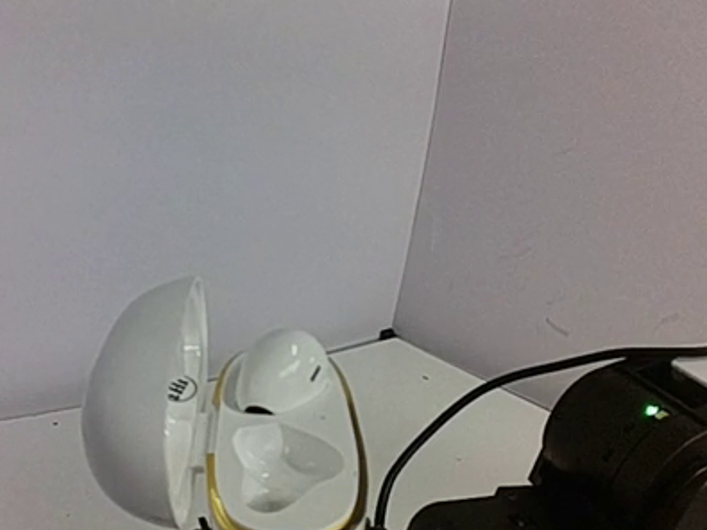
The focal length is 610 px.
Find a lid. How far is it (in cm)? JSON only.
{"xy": [142, 409], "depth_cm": 8.3}
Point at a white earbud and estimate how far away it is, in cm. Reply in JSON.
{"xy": [285, 369], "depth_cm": 9.7}
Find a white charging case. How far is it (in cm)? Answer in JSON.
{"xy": [269, 432], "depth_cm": 8.9}
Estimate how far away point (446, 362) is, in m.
1.011
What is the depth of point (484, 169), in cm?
94.0
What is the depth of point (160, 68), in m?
0.643
